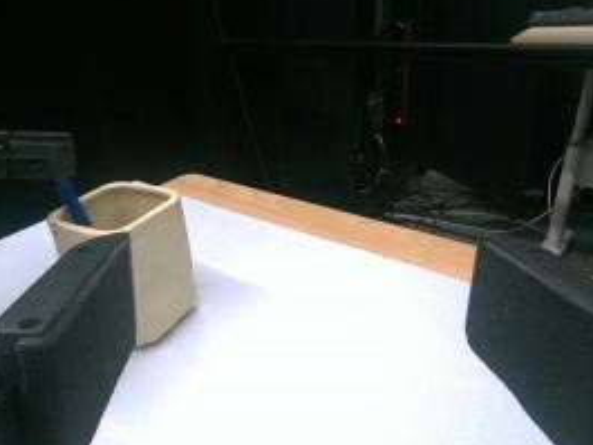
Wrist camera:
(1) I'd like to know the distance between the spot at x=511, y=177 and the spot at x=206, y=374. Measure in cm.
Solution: about 172.5 centimetres
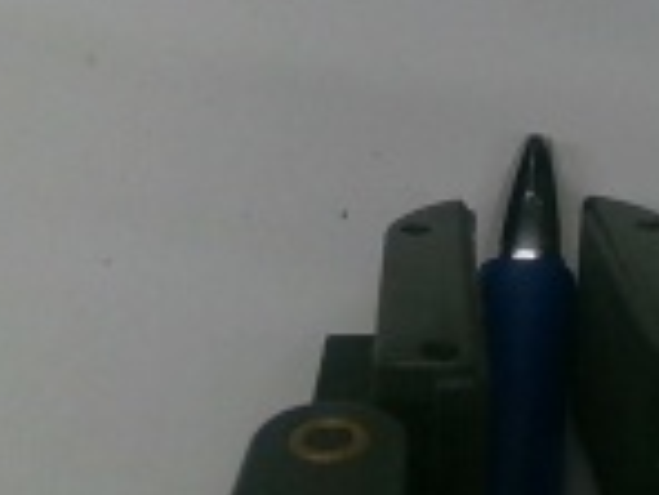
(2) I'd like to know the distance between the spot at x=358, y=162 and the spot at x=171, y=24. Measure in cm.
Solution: about 3.2 centimetres
